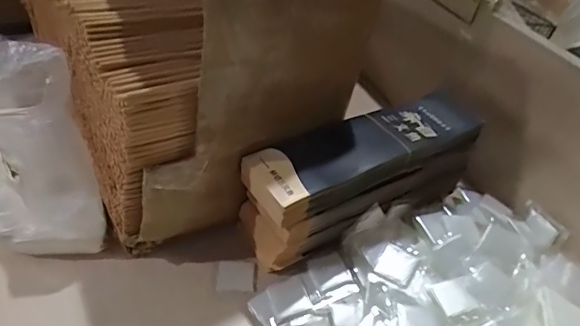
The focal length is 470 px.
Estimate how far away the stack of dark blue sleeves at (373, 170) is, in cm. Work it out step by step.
Edges: (245, 226), (479, 119)
True size ~ 29.3 cm
Size in pixels = sqrt((479 - 245)**2 + (226 - 119)**2) = 257 px
Depth = focal length * true size / size in pixels = 470 * 29.3 / 257 = 53.6 cm
